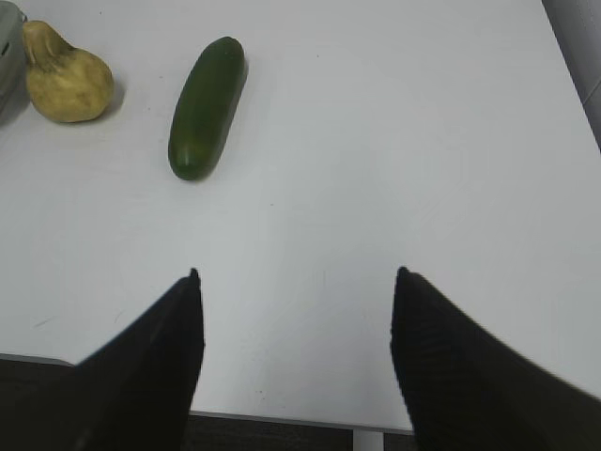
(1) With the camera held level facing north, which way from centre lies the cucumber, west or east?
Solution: west
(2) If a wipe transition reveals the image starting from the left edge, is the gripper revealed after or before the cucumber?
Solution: after
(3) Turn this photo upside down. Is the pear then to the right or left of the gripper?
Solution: right
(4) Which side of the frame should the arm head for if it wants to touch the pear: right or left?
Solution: left
